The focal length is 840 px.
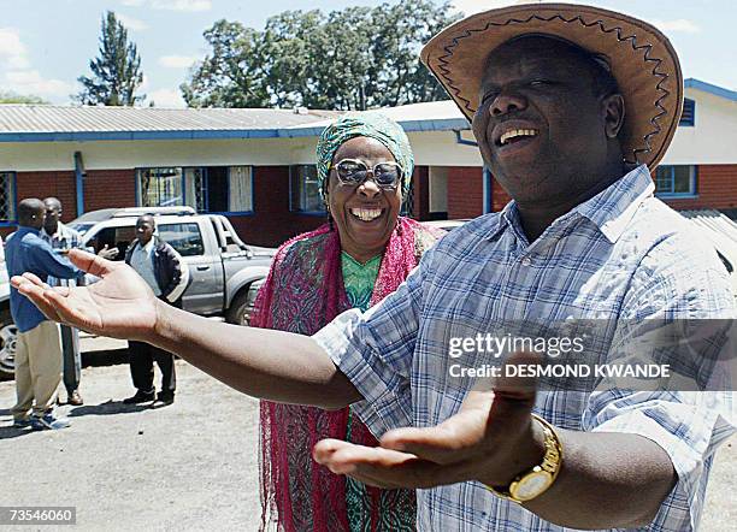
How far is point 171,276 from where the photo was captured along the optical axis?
7895 millimetres

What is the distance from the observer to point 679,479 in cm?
122

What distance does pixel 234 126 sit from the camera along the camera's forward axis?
1969 cm

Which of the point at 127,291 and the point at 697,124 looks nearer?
the point at 127,291

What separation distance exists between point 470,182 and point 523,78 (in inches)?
618

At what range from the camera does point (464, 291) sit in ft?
5.87

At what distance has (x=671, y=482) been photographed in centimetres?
121

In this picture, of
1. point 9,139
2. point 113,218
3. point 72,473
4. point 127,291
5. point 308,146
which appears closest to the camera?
point 127,291

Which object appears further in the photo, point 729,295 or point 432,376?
point 432,376

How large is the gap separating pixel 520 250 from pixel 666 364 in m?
0.49

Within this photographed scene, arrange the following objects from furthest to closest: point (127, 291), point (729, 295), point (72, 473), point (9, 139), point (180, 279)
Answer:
point (9, 139) → point (180, 279) → point (72, 473) → point (127, 291) → point (729, 295)

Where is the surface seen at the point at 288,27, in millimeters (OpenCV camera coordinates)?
(-4574, -13652, 47781)

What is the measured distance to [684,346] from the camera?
1.33 metres

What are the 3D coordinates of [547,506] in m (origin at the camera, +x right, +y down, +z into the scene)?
(0.24, 0.33, 1.14)

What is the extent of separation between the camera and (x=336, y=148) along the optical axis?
2961 millimetres

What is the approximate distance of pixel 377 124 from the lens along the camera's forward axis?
2979mm

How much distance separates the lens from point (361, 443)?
2609mm

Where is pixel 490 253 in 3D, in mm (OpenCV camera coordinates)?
(267, -28, 1828)

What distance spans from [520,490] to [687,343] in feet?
1.36

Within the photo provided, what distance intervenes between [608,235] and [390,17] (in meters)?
50.1

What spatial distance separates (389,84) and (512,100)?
49123 mm

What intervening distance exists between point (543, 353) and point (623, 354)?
133 mm

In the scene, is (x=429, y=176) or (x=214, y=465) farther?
(x=429, y=176)
